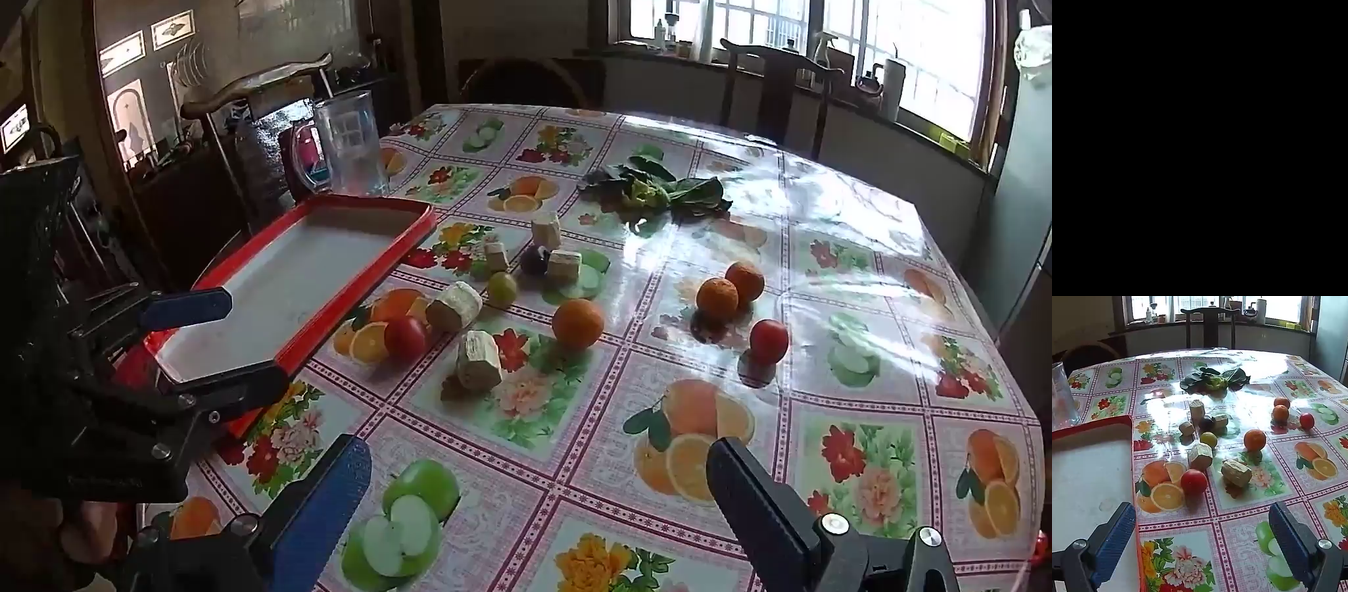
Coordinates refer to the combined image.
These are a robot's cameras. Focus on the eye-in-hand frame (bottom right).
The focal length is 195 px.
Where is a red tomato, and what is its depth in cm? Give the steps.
Location: (1193, 481)
Opposite edges: (1182, 489), (1205, 475)
Apparent size = √((1205 − 1182)² + (489 − 475)²) = 27 px
Physical size ≈ 3.2 cm
Distance from the camera = focal length × physical size ÷ apparent size = 195 × 3.2 ÷ 27 = 23.1 cm
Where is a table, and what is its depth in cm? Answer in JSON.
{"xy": [1227, 547], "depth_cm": 18.9}
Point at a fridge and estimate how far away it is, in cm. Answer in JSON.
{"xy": [1334, 324], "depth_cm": 106.9}
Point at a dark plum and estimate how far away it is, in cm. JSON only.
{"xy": [1206, 423], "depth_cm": 33.2}
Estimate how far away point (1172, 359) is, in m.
0.532
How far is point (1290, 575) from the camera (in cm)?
15.8
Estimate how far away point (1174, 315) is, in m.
1.393
